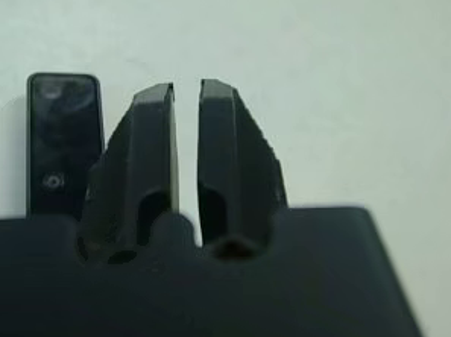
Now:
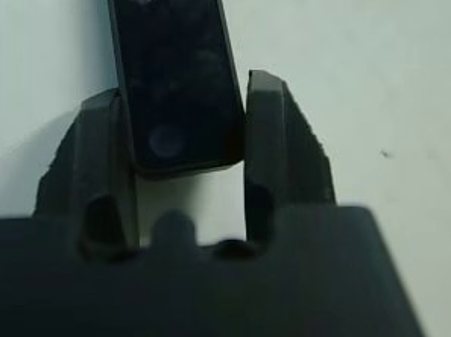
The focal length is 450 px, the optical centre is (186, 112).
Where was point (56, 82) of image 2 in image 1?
out of view
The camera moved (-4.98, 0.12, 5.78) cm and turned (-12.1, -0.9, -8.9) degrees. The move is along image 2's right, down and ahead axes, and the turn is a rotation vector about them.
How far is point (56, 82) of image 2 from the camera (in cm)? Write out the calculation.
Match in image 1: out of view, so can't triangulate
Depth by eye ~ 9.8 cm
